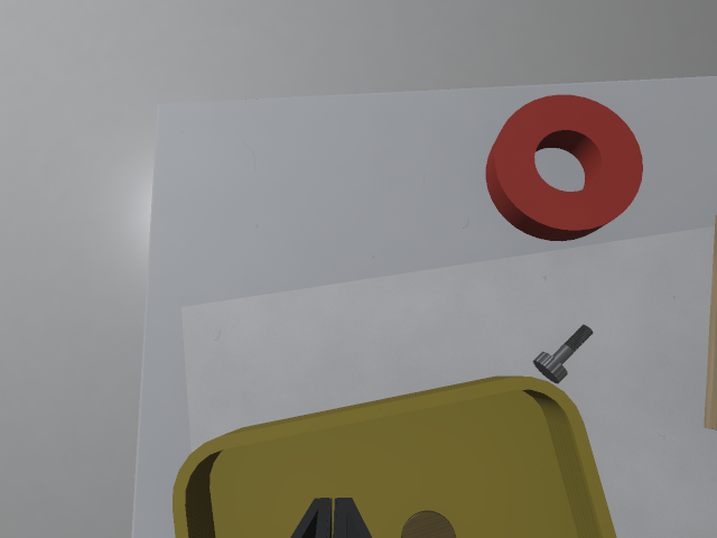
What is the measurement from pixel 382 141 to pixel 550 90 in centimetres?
9.6

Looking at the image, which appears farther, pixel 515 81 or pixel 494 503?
pixel 515 81

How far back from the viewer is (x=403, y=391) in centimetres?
22.5

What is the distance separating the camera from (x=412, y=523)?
0.208 m

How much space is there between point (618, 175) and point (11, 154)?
59.44 inches

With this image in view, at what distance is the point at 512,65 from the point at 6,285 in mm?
1433

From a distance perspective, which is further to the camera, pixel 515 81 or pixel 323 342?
pixel 515 81

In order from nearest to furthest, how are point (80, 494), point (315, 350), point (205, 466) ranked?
point (205, 466)
point (315, 350)
point (80, 494)

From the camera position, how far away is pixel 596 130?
0.761 feet

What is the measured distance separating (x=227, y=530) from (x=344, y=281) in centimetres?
12.5

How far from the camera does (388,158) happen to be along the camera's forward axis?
0.253m

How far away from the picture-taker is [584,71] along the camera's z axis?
1.270 meters

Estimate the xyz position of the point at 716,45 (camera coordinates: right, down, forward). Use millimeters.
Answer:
(959, -599, 1273)

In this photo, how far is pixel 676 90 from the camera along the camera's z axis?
256 millimetres

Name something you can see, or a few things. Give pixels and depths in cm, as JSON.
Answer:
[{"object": "bolt", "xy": [561, 355], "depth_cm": 21.6}]

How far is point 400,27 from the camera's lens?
4.319 feet

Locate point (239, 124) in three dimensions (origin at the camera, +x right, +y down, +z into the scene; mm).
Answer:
(-65, -79, 260)

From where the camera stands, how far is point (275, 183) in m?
0.252
